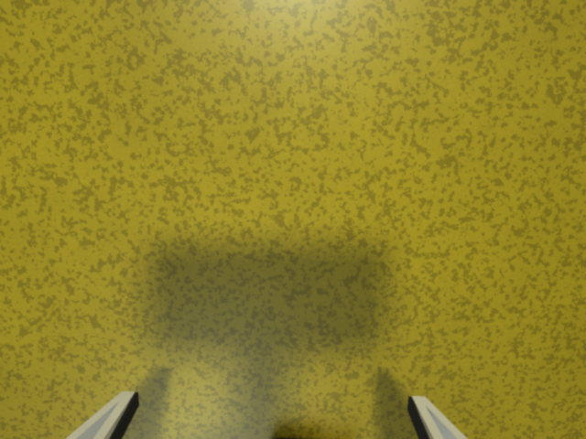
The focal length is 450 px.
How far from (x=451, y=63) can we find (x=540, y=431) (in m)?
0.145

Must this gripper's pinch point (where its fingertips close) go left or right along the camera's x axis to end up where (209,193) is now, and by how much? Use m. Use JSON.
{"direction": "left", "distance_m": 0.022}

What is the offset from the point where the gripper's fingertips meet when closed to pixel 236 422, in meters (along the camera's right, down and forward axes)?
(-0.017, 0.031, 0.056)

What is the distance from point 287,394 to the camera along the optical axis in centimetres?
17.0

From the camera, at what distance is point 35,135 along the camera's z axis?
14.0 centimetres

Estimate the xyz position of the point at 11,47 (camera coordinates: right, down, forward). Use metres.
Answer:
(-0.083, -0.051, 0.132)

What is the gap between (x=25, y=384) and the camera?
0.167m

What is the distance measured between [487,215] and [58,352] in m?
0.158

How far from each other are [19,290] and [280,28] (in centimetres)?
12.4

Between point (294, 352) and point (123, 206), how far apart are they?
0.079 m

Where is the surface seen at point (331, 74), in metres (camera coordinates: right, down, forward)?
(0.012, -0.044, 0.136)

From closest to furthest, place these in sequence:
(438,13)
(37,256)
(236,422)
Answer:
(438,13), (37,256), (236,422)

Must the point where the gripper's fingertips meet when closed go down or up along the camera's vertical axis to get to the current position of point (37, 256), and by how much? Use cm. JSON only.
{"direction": "up", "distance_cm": 3.5}

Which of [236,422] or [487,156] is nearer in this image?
[487,156]

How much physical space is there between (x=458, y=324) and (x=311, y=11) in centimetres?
11.6

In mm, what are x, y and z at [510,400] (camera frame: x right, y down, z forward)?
(83, 69, 172)

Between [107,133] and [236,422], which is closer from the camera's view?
[107,133]

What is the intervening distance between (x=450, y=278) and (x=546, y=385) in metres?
0.061

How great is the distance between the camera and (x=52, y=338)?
161 millimetres

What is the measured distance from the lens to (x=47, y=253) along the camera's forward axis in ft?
0.497

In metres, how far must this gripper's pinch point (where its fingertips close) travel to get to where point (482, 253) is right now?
0.087

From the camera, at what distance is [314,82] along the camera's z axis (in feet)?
0.448

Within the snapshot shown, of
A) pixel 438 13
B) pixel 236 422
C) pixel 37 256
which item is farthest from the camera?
pixel 236 422

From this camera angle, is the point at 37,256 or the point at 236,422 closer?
the point at 37,256

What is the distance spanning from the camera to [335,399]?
0.171 m

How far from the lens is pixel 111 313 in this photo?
0.159 m

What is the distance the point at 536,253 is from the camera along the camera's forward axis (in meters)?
0.154
